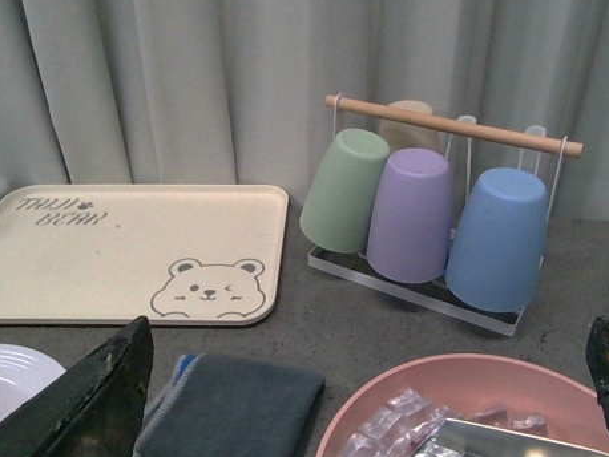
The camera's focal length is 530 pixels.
How much distance separates the camera from the pink bowl @ (463, 372)? Answer in cm. Roughly is fine. Write numbers in words. -> thirty-five centimetres
The surface at (48, 189) and the surface at (238, 72): which one is nearer to the camera? -> the surface at (238, 72)
Which is nearer to the camera, would you say: the surface at (200, 409) or the surface at (249, 101)? -> the surface at (200, 409)
